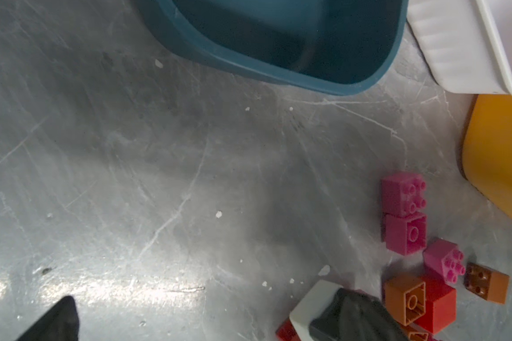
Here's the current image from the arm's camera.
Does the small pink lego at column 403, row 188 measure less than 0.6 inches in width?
no
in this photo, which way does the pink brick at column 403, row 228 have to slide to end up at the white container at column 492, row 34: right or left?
right
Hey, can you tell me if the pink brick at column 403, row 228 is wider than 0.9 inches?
yes
